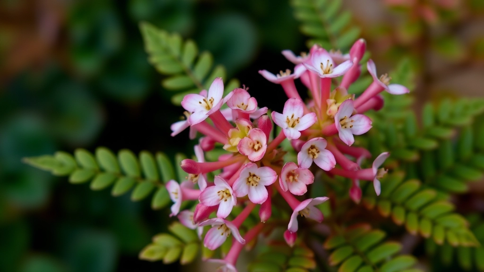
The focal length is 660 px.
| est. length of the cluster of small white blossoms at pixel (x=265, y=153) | 7.5 cm |
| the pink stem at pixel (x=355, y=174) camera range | 20.3 cm |
